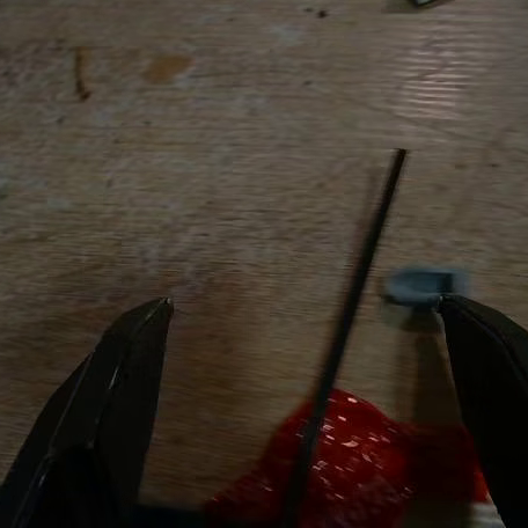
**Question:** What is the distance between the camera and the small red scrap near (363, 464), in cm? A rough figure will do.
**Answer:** 10 centimetres

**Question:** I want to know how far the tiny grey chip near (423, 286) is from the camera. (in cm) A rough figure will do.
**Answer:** 12 centimetres

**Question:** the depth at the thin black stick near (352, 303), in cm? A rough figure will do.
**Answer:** 12 centimetres

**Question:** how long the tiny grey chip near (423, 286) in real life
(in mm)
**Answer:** 19 millimetres

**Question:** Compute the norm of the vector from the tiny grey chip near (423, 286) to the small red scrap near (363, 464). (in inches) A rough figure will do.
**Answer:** 2 inches

